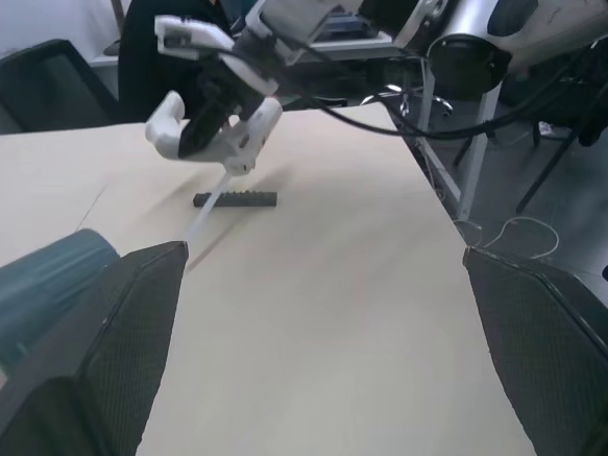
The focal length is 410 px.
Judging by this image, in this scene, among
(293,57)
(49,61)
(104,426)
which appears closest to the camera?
(104,426)

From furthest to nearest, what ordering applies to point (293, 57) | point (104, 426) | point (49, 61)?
point (49, 61) → point (293, 57) → point (104, 426)

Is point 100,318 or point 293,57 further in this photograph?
point 293,57

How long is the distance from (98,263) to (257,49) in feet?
0.728

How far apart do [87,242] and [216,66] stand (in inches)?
7.34

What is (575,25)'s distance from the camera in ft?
0.972

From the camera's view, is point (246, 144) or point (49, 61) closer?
point (246, 144)

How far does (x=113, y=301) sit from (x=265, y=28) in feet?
1.113

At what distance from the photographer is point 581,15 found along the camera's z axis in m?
0.290

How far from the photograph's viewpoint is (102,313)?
0.064 metres

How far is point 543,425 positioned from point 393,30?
356mm

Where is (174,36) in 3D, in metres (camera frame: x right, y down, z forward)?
(-0.111, -0.166, 0.352)

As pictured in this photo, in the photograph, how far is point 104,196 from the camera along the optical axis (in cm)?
51.1

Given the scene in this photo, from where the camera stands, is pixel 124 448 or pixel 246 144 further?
pixel 246 144

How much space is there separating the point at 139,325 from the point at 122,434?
18 millimetres

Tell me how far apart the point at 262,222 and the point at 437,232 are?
178 millimetres

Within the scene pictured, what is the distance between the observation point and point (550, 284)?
0.241 ft

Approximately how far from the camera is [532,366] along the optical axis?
0.074m

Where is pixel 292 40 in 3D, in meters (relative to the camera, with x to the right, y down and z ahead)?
(-0.010, -0.163, 0.358)

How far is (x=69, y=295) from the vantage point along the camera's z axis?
286mm

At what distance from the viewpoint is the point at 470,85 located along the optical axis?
14.78 inches

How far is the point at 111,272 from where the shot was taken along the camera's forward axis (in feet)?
0.245

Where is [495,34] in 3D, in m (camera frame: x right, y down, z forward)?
(0.156, -0.157, 0.334)
